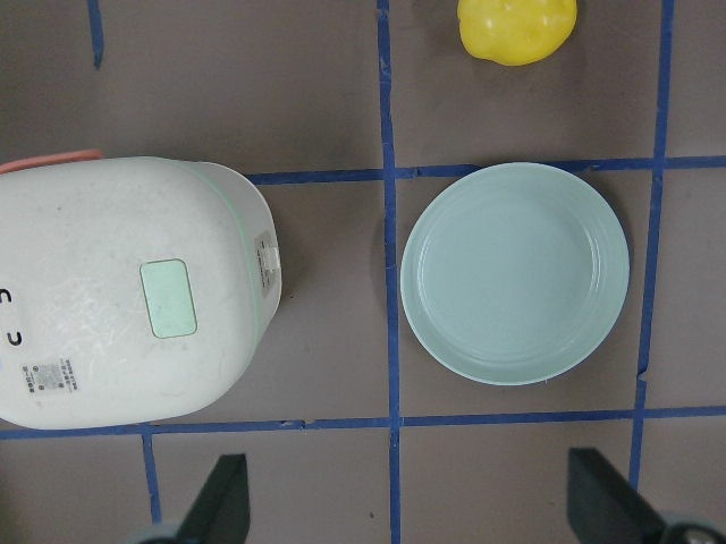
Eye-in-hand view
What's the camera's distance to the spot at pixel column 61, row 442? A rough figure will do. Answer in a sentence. Seen from the camera, the spot at pixel column 61, row 442 lies at a depth of 52 centimeters.
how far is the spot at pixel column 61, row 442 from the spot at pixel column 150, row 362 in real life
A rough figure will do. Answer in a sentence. The Euclidean distance from the spot at pixel column 150, row 362 to the spot at pixel column 61, row 442 measures 30 centimeters.
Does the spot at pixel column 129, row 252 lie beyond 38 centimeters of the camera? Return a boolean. false
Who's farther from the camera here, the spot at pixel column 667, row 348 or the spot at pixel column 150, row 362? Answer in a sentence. Of the spot at pixel column 667, row 348 and the spot at pixel column 150, row 362, the more distant from the viewpoint is the spot at pixel column 667, row 348.
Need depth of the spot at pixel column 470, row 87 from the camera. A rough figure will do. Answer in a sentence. From the lens, the spot at pixel column 470, row 87 is about 45 centimeters away.
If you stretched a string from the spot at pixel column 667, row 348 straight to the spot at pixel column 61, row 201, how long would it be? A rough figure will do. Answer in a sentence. The actual distance between the spot at pixel column 667, row 348 and the spot at pixel column 61, row 201 is close to 51 centimeters.
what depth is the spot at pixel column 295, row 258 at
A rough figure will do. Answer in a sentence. From where the picture was taken, the spot at pixel column 295, row 258 is about 49 centimeters away.
